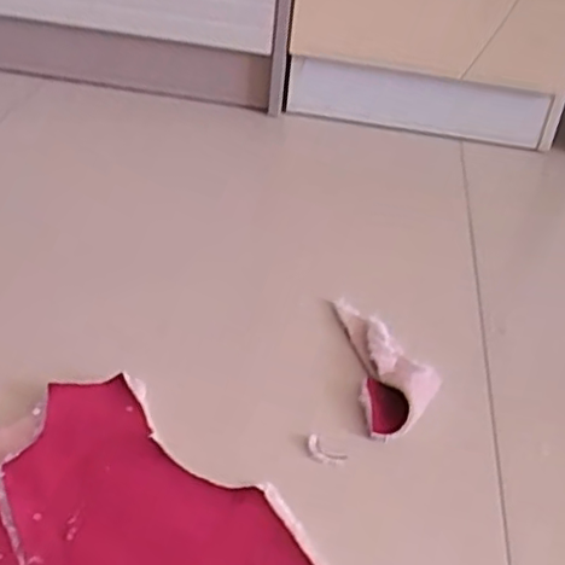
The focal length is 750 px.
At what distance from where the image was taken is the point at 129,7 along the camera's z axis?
0.94m

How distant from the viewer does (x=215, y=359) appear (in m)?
1.22

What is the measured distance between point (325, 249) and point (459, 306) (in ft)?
0.70

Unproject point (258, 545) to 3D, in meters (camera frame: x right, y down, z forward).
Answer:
(-0.015, 0.169, 0.476)

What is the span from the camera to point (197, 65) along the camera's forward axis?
99.5cm

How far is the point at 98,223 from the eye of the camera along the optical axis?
3.828 feet

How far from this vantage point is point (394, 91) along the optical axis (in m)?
0.95

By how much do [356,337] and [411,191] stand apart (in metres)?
0.43

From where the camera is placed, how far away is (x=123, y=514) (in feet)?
1.59

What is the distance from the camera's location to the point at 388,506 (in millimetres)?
532

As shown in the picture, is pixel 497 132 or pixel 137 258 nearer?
pixel 497 132

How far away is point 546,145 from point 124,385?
0.67 metres

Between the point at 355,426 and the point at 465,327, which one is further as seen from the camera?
the point at 465,327

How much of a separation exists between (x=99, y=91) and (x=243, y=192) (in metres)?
0.24

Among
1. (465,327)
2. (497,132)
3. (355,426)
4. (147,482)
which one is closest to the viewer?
(147,482)

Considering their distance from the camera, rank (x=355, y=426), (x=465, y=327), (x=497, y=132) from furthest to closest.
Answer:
(x=465, y=327) → (x=497, y=132) → (x=355, y=426)

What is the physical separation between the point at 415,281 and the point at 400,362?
495mm

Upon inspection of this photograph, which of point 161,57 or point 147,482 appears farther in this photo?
point 161,57

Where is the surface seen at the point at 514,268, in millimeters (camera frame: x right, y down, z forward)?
(337, -20, 1089)

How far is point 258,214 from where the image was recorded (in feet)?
3.68

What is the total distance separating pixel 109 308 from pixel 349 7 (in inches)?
24.42

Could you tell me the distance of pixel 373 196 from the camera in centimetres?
107.6

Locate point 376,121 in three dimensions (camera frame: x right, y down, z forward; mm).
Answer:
(122, -210, 994)
